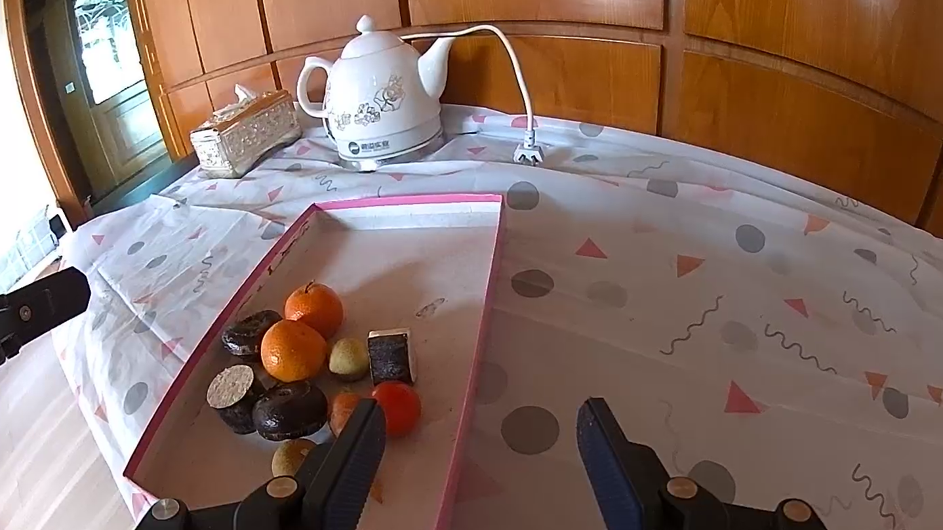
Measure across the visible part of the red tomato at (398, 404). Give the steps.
Real size ≈ 2.8 cm
Edge pixels: (389, 381), (409, 432)
Size in pixels = √((409 − 389)² + (432 − 381)²) = 55 px
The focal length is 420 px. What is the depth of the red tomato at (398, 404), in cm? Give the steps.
Depth = focal length × real size ÷ size in pixels = 420 × 2.8 ÷ 55 = 21.4 cm
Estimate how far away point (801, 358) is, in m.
0.23
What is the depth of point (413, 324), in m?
0.28
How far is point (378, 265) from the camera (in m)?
0.33
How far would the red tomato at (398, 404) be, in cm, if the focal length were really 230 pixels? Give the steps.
Depth = focal length × real size ÷ size in pixels = 230 × 2.8 ÷ 55 = 11.7 cm
